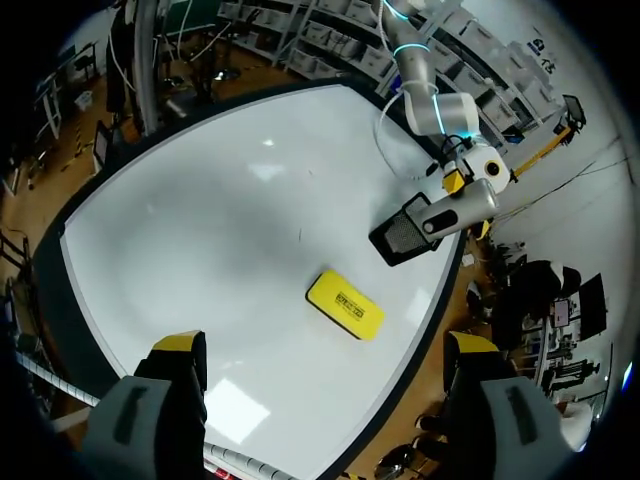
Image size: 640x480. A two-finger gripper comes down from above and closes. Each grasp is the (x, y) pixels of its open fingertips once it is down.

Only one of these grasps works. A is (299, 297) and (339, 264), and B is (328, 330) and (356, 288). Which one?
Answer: B

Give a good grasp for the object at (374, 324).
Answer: [[341, 342], [356, 286]]

